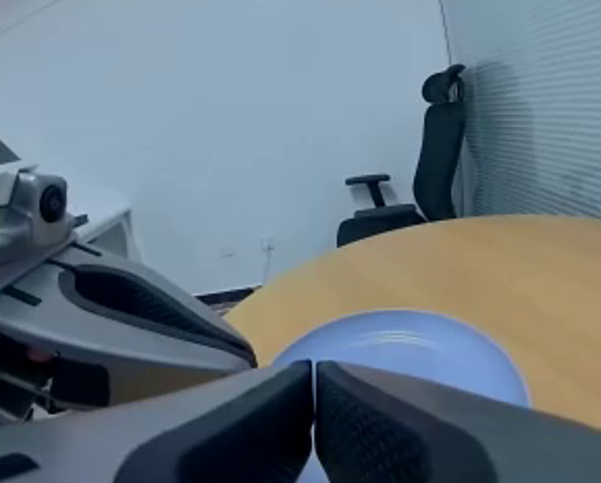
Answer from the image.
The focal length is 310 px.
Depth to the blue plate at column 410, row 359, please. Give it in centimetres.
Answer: ~34.7 centimetres
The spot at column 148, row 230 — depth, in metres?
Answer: ~1.949 metres
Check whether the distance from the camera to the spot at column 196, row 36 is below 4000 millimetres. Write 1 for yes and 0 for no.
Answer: 1
